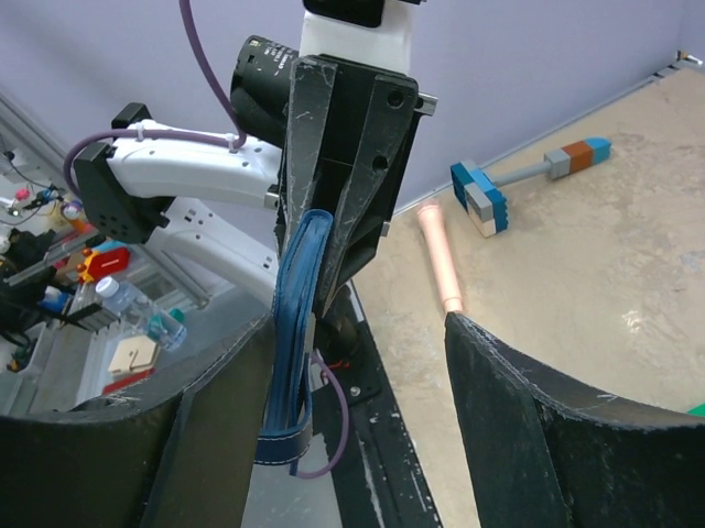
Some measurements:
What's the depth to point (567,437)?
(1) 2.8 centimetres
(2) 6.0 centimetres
(2) 6.0 centimetres
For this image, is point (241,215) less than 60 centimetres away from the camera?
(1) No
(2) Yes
(1) No
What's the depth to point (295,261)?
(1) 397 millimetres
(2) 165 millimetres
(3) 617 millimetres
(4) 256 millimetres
(2) 165 millimetres
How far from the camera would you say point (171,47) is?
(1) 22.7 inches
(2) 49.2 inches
(1) 22.7 inches
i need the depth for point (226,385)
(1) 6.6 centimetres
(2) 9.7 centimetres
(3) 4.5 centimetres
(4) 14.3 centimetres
(2) 9.7 centimetres
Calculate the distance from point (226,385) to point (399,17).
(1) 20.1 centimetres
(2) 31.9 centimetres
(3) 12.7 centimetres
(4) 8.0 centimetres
(1) 20.1 centimetres
